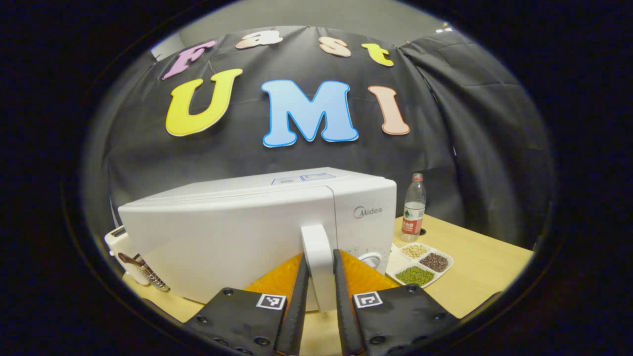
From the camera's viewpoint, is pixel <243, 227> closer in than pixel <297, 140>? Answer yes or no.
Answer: Yes.
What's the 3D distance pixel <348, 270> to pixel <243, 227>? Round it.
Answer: I get 10 centimeters.
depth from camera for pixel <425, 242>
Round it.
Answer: Around 38 centimeters.
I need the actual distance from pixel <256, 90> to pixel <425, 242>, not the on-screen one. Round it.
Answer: Straight line: 85 centimeters.
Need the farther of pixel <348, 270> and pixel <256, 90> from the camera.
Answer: The more distant is pixel <256, 90>.
